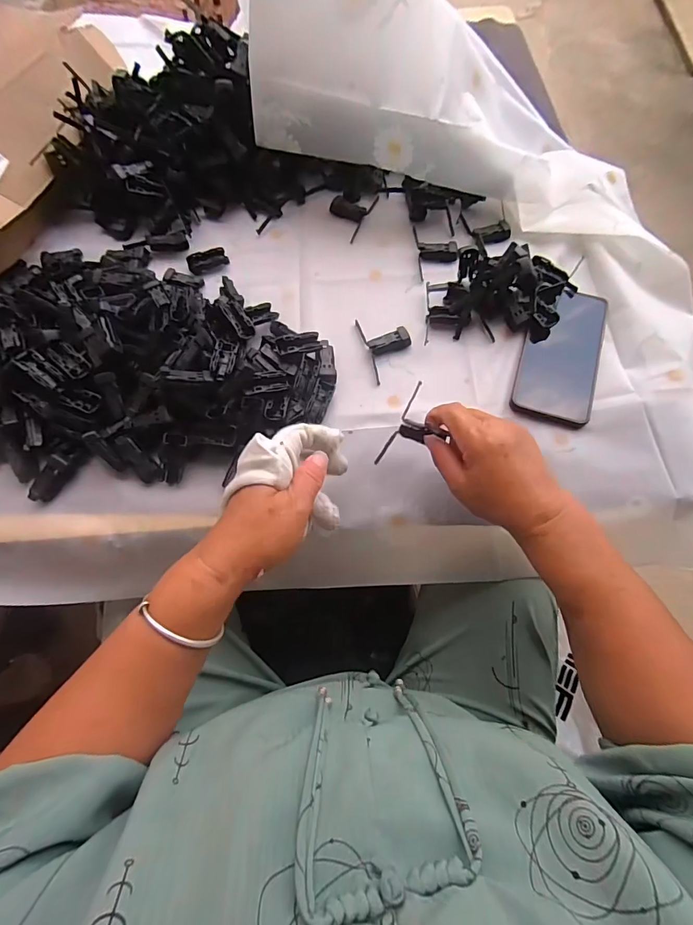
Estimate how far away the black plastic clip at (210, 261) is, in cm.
50.0
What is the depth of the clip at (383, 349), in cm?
45.1
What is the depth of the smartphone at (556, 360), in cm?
44.1
